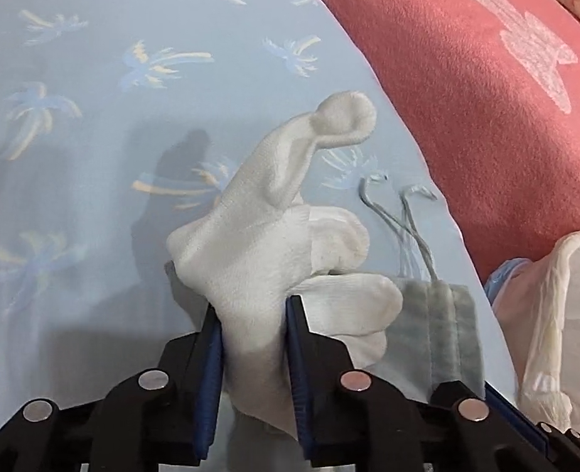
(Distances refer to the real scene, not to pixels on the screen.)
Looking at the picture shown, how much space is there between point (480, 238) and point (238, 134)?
0.287 m

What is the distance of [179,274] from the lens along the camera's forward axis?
0.436ft

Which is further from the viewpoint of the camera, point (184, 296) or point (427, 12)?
point (427, 12)

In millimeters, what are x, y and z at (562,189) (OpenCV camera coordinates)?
(249, -37, 286)

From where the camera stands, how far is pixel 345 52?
0.263 metres

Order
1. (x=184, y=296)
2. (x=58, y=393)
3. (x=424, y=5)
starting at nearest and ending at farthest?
(x=58, y=393), (x=184, y=296), (x=424, y=5)

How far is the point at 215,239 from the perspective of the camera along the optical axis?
0.131m

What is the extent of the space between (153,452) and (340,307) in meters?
0.083

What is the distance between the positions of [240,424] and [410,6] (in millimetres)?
338

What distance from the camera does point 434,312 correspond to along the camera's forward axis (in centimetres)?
16.2

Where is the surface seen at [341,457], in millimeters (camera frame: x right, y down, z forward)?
(11, 44, 68)

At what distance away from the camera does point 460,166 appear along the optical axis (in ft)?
1.114

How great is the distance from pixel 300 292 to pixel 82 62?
173mm

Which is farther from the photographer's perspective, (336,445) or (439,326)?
(439,326)

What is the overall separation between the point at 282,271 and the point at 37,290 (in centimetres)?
9.6

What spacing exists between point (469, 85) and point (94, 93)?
29.4 centimetres

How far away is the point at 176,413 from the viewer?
0.073 metres

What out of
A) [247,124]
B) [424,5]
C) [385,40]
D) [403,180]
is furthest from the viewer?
[385,40]

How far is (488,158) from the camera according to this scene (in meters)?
0.317

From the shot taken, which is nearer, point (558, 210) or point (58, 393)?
point (58, 393)

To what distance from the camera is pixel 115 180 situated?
15.8 cm

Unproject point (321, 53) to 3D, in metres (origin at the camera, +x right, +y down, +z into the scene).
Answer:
(0.024, -0.128, 0.251)

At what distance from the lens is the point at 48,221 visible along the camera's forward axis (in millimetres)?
139
